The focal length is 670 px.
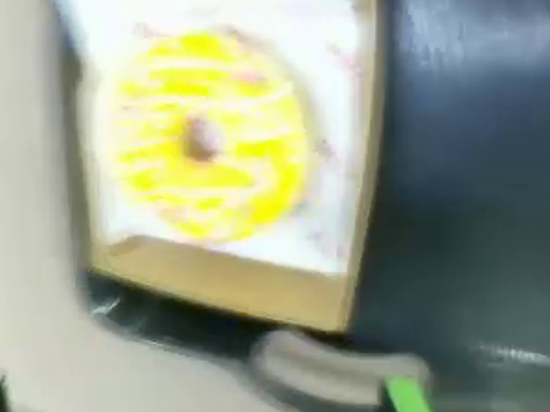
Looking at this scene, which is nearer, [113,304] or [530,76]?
[530,76]

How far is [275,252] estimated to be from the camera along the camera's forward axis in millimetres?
294

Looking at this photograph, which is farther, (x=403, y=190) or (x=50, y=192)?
(x=50, y=192)

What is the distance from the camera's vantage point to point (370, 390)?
31.3 cm

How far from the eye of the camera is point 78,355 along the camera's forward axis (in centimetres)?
39.2

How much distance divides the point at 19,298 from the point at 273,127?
222mm

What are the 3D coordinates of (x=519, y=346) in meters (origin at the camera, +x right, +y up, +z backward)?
(0.115, -0.064, -0.292)

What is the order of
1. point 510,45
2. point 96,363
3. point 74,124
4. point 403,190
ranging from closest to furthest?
point 510,45 → point 403,190 → point 74,124 → point 96,363

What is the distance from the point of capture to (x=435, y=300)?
0.30m

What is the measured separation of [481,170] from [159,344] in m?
0.18

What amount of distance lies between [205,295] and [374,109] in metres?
0.12

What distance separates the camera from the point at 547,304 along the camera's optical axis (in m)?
0.28

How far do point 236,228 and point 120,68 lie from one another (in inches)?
3.38

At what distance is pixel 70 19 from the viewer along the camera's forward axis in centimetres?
28.3

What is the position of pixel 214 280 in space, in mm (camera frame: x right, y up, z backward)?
(-28, -35, -307)

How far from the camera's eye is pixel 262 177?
278 mm

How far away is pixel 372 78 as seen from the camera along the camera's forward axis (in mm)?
259

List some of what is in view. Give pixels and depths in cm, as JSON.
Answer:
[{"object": "yellow donut", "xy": [203, 137], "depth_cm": 27.9}]
